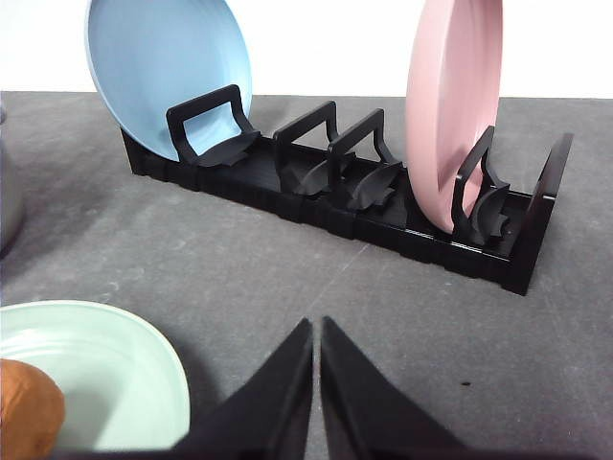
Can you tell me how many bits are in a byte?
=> Eight bits
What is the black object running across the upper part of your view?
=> It is a rack with upright dividers for holding dishes.
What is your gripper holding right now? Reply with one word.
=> Nothing
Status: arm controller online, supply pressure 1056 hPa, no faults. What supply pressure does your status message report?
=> 1056 hPa
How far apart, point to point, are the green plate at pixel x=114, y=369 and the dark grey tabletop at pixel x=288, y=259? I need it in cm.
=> 14.5
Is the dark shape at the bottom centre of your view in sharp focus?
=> No, it looks blurry compared with the rest of the scene.
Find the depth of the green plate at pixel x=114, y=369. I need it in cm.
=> 24.9
